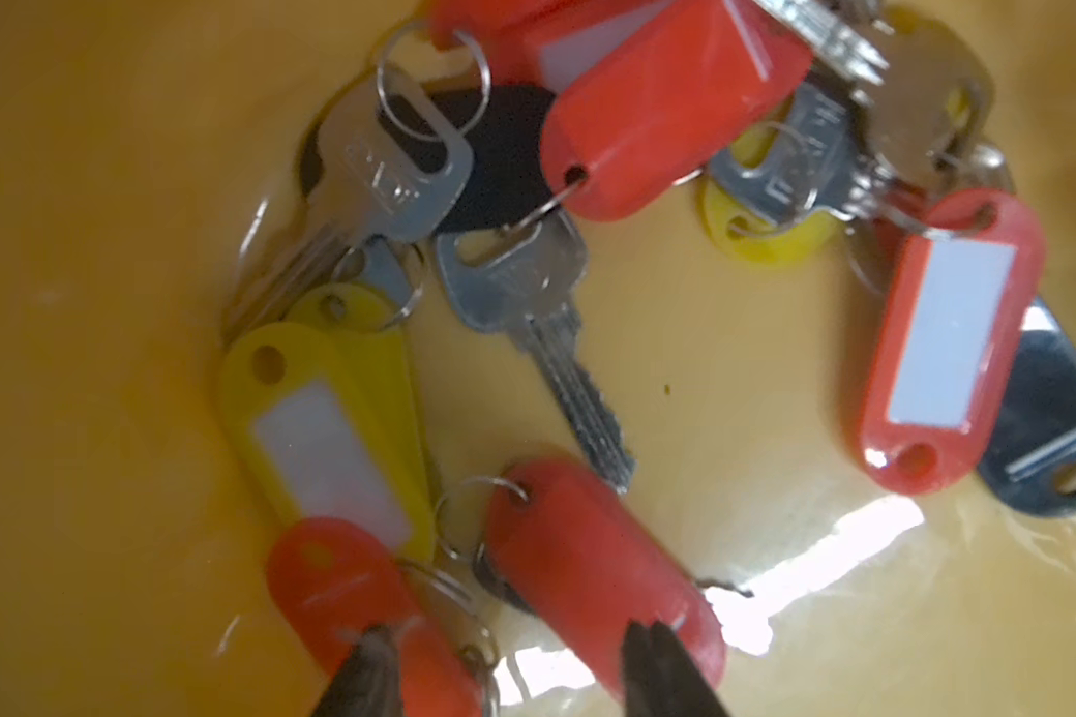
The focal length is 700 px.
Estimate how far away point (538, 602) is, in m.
0.117
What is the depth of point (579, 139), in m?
0.104
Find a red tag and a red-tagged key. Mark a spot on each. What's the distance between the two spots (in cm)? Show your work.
Red tag: pixel (341, 591), depth ~ 11.4 cm
Red-tagged key: pixel (575, 551), depth ~ 11.5 cm
Gap across the image ~ 3.9 cm
Depth gap = 11.5 - 11.4 = 0.1 cm
Distance = sqrt(gap across the image**2 + depth gap**2) = sqrt(3.9**2 + 0.1**2) = 3.9 cm
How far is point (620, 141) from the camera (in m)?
0.104
